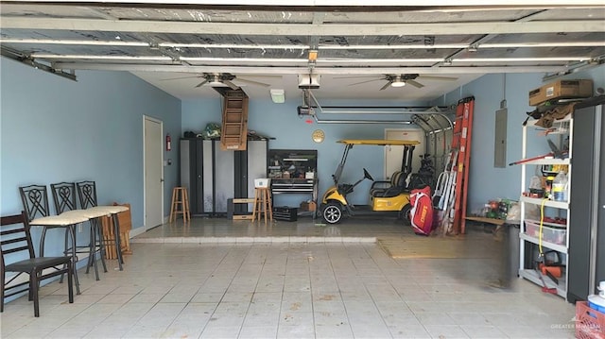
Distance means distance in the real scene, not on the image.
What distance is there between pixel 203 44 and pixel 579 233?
12.1ft

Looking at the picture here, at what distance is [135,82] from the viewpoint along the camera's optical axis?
20.0ft

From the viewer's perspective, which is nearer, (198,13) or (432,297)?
(198,13)

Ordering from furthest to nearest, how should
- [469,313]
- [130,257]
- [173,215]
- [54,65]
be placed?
[173,215] > [130,257] > [54,65] > [469,313]

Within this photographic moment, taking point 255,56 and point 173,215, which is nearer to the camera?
point 255,56

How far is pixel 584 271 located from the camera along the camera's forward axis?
122 inches

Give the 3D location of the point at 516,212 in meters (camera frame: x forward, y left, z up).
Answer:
(4.39, -2.62, -0.53)

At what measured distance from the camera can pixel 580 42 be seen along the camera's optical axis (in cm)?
301

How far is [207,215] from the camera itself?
27.0ft

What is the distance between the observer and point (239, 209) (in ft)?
26.6

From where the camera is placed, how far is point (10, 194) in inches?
136

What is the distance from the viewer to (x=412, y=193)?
20.6 feet

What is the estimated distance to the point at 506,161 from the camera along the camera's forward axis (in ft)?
17.3

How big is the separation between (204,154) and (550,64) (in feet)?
21.6

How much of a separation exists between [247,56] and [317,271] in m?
2.58

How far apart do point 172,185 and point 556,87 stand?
7.05 metres

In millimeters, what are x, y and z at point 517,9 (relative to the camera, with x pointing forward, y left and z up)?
(2309, -1381, 1026)

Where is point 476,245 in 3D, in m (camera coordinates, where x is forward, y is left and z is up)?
(5.48, -2.66, -1.15)

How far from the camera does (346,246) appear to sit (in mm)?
5672

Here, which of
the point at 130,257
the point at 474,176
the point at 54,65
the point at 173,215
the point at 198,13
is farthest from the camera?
the point at 173,215

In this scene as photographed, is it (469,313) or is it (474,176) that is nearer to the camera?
(469,313)

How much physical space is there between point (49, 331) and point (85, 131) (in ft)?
9.05

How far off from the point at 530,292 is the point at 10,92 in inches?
216
